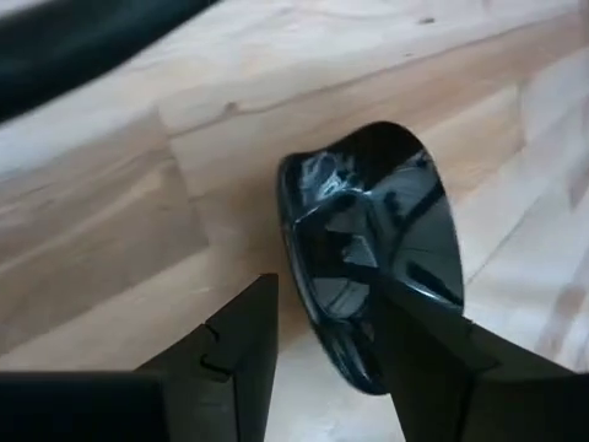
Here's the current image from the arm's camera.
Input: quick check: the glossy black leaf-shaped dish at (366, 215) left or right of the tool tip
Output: right
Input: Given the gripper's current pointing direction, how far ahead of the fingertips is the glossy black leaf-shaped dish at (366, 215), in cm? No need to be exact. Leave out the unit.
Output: 3
